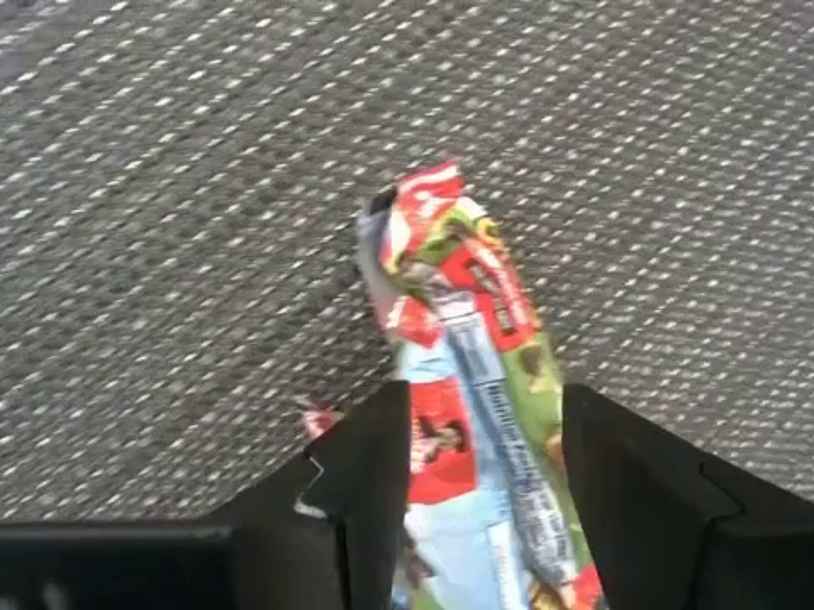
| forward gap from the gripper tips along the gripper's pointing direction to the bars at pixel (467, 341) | 3.2 cm |
